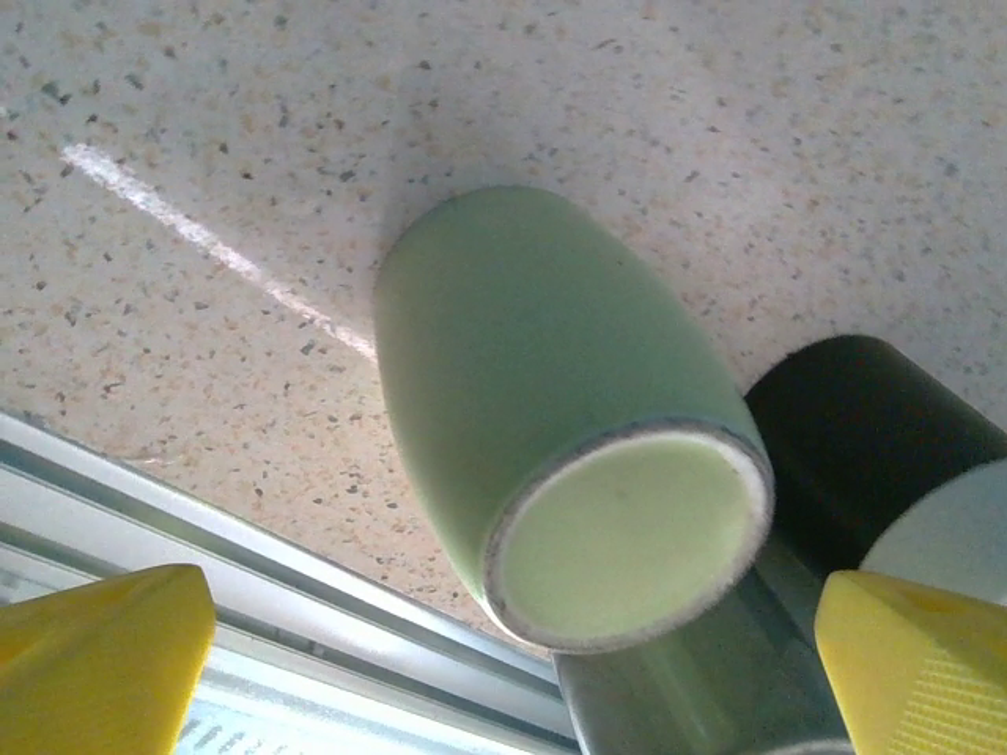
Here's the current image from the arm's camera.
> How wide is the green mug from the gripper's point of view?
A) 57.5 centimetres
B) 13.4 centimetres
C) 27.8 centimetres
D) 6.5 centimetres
D
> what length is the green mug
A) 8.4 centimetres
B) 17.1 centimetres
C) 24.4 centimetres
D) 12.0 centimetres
D
